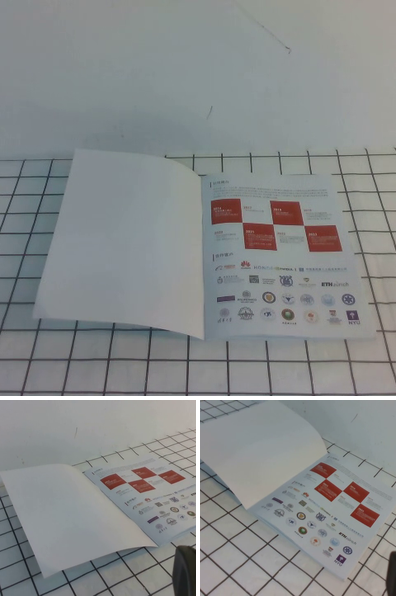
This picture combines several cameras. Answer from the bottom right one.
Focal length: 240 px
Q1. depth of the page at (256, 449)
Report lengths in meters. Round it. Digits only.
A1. 0.52

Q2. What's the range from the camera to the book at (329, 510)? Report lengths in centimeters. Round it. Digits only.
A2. 48

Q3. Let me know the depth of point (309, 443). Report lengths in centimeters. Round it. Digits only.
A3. 61

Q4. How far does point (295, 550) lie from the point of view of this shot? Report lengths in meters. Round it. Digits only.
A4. 0.41

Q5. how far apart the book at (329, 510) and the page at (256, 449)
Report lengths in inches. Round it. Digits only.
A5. 8

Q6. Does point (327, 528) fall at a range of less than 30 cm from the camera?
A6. No.

